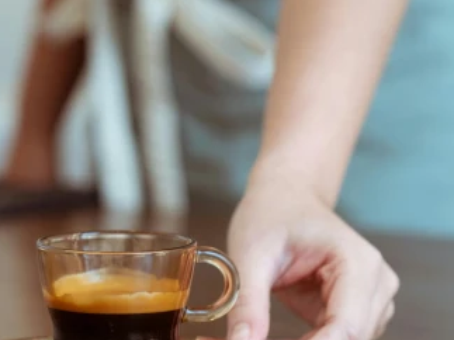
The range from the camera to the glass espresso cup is 98.6cm.
